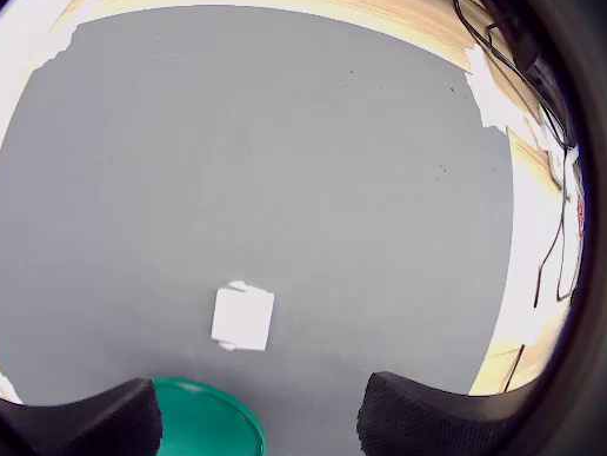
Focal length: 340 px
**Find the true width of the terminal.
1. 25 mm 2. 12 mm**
1

